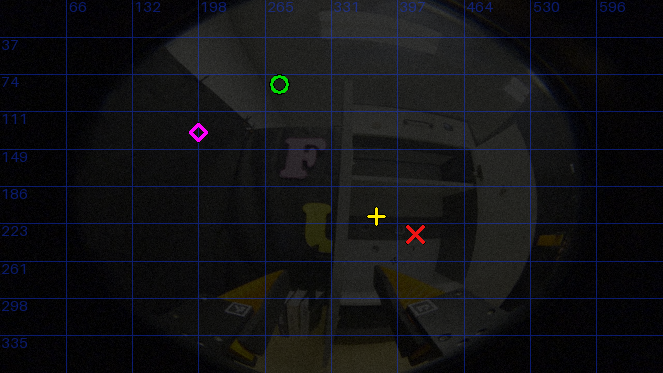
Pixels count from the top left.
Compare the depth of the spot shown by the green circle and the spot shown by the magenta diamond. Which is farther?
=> the spot shown by the green circle
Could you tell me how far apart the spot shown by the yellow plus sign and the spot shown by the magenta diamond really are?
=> 114.7 cm
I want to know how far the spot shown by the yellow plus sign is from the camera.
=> 76.4 cm
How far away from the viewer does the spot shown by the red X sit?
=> 72.8 cm
